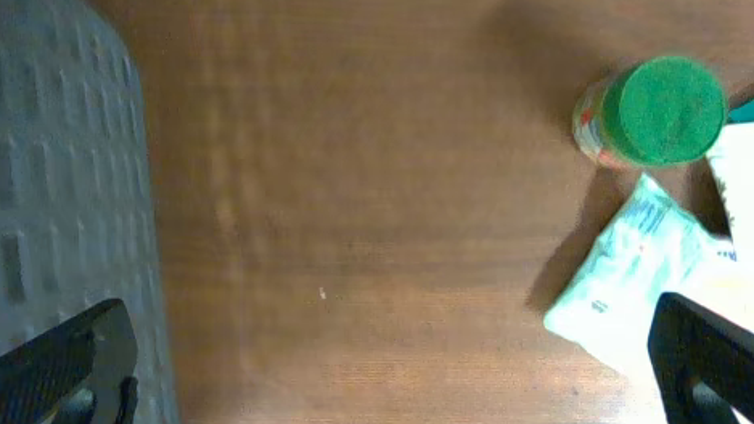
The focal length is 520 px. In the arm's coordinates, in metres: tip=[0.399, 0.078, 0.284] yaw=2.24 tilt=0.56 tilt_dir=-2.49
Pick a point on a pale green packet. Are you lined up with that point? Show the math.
Pale green packet: pixel (653, 246)
Spot straight below the gripper: (389, 226)
Gap right in the image ~ 0.179 m
Gap up in the image ~ -0.010 m
Image right, in the arm's axes = (cos(yaw), sin(yaw)) = (cos(2.24), sin(2.24)) = (-0.620, 0.784)
Image up, in the arm's axes = (-sin(yaw), cos(yaw)) = (-0.784, -0.620)
Move = gap right * image right + gap up * image up = 0.179 * (-0.620, 0.784) + (-0.010) * (-0.784, -0.620) = (-0.103, 0.147) m
Target = tip + move = (0.399, 0.078) + (-0.103, 0.147) = (0.296, 0.225) m
Distance to move = sqrt((-0.103)**2 + 0.147**2) = 0.179 m
Lined up (within 0.02 m)? 0.179 >= 0.02, so no
